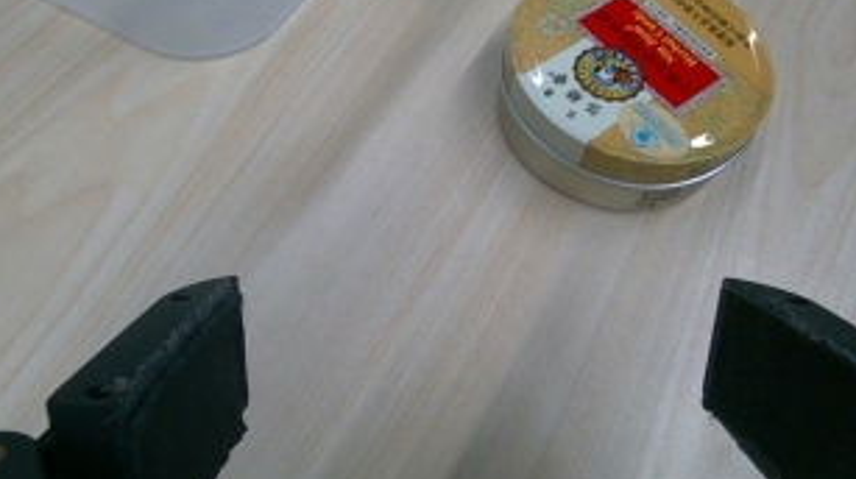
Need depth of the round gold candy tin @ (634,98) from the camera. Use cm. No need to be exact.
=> 15 cm
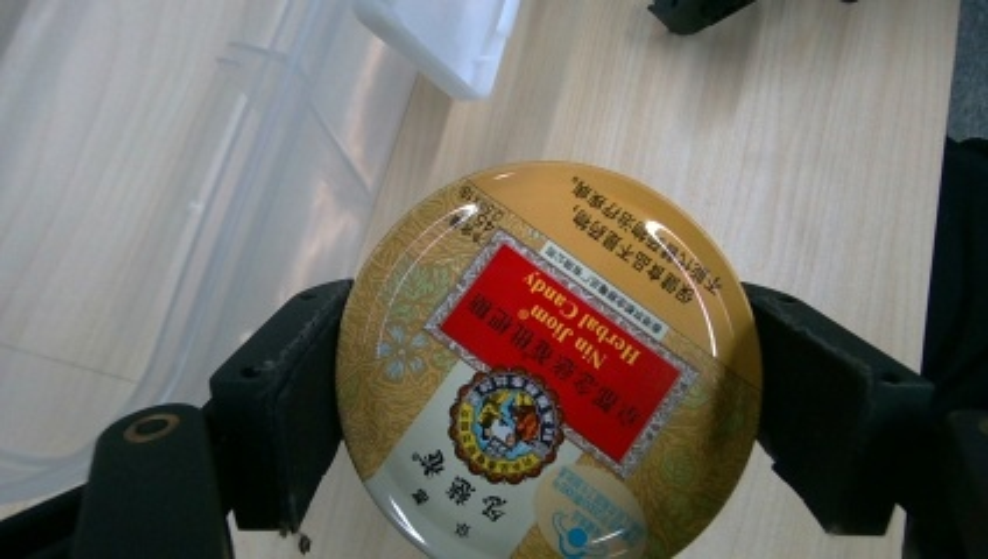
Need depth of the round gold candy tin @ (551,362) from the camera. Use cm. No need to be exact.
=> 8 cm
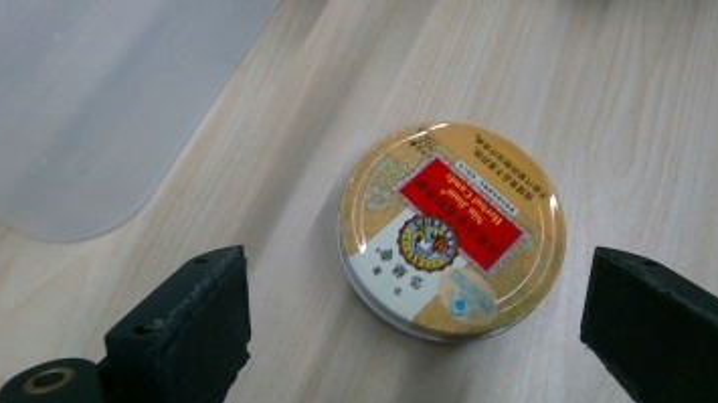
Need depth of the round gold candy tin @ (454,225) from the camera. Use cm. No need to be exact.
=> 13 cm
